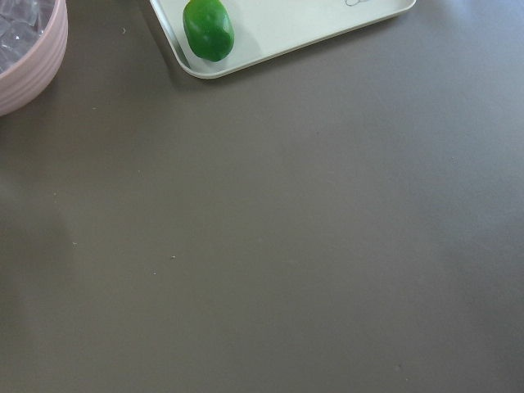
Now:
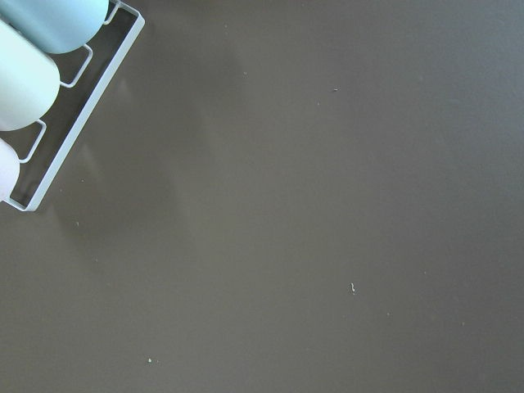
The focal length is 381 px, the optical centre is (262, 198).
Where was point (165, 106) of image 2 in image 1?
out of view
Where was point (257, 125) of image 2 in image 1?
[86, 302]
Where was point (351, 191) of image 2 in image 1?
[192, 370]
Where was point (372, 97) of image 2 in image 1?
[212, 262]
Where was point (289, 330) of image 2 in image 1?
out of view
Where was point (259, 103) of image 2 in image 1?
[89, 276]
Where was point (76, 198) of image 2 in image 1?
out of view
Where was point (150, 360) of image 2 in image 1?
out of view
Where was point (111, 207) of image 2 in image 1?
out of view
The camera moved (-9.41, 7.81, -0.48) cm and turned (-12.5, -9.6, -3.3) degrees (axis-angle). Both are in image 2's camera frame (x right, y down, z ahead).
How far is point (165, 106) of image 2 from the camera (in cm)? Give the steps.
In image 1: out of view, so can't triangulate
Depth by eye ≈ 37.7 cm
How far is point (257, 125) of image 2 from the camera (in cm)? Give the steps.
In image 1: (86, 302)
Lens distortion: small
With the camera's turn undone = (86, 302) rotated by (12.5, 9.6, 3.3) degrees = (160, 205)
Shift in x = 160 - 257 = -97 px
Pixels from centre = 160 - 262 = -102 px
Depth = (focal length · move right - pixels from centre · move ahead) / shift = (381 · (-9.41) - (-102) · (-0.48)) / (-97) = (-3585.21 - 48.96) / (-97) = -3634.17 / (-97) = 37.5 cm
